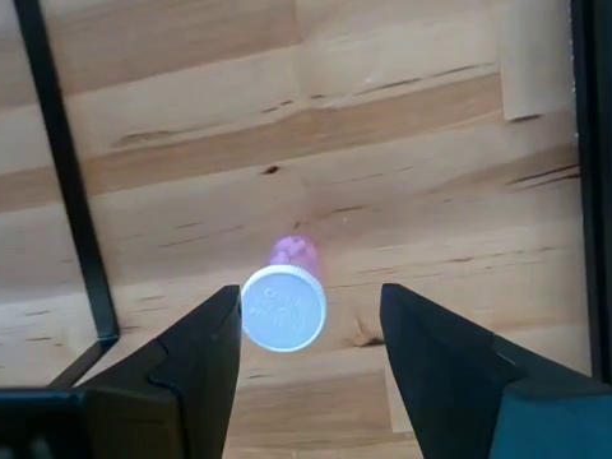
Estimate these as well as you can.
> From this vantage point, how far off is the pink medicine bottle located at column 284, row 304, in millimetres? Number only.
122
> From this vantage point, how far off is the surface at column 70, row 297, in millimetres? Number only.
193
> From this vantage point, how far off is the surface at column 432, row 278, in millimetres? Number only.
188
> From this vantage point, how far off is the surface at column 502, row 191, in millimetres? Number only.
179
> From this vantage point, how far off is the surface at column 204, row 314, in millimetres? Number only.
84
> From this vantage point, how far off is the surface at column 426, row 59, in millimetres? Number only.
171
